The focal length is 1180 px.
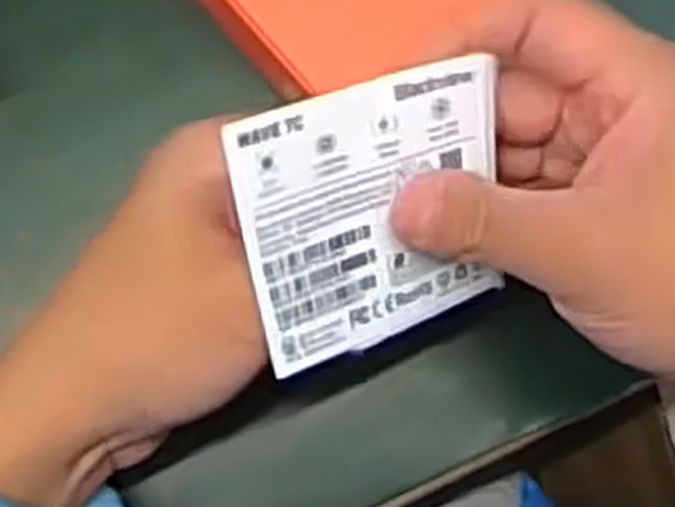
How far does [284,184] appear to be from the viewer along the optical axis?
1.005 ft

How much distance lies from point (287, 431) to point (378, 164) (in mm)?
139

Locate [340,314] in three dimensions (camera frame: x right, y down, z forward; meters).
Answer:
(0.001, 0.017, 0.324)

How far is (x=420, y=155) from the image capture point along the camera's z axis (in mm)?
327

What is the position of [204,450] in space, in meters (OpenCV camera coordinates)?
(-0.047, 0.070, 0.418)

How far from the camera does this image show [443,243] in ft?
1.059

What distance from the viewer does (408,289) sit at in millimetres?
334

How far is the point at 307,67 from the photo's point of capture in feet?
1.250

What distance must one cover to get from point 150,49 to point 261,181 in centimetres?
14.0

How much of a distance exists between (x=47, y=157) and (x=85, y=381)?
11.3cm

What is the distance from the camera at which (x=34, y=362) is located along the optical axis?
12.74 inches

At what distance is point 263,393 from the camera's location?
426 millimetres

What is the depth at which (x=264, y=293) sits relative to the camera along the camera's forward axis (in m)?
0.309

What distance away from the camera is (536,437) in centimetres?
42.5

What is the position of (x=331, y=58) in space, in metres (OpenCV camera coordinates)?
(-0.002, -0.062, 0.382)
